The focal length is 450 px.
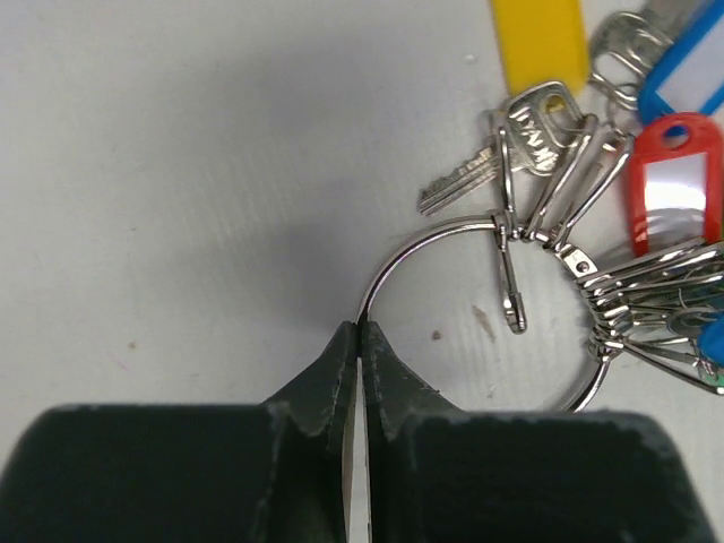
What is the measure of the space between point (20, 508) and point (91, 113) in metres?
0.146

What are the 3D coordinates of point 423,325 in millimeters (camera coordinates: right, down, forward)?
(21, 17, 152)

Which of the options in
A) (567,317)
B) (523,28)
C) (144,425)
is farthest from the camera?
(567,317)

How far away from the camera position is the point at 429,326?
0.497ft

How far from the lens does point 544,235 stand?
0.453 ft

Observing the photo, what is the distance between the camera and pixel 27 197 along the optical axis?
5.94 inches

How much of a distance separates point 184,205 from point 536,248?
0.116 m

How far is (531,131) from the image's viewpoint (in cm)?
13.2

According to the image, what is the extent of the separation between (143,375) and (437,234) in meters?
0.120

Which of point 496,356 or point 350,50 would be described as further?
point 496,356

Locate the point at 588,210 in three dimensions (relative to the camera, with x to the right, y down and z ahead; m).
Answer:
(0.070, -0.020, 0.137)

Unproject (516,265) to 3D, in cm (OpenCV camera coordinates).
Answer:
(5.0, -0.3, 14.4)

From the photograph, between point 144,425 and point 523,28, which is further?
point 523,28

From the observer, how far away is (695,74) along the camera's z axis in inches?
4.84

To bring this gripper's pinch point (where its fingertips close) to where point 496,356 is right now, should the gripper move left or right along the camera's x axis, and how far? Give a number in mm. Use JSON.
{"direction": "right", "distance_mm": 46}

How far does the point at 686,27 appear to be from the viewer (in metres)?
0.122

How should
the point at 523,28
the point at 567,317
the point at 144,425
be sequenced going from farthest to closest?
the point at 567,317
the point at 523,28
the point at 144,425

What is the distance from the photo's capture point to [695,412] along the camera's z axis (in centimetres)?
15.2

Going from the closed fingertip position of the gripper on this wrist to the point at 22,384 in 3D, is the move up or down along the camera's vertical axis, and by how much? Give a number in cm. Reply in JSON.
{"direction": "down", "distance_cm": 2.4}

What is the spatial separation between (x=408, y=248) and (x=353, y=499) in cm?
8.3

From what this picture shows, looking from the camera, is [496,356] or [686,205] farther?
[496,356]

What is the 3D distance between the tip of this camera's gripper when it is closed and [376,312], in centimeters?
0.8

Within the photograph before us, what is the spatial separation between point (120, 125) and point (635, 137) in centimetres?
15.8

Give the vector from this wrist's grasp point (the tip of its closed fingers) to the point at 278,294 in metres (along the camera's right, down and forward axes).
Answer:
(-0.029, -0.012, 0.003)

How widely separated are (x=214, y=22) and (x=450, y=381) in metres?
0.138

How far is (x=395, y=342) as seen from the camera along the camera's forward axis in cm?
15.4

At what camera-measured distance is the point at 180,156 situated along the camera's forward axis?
14.3 centimetres
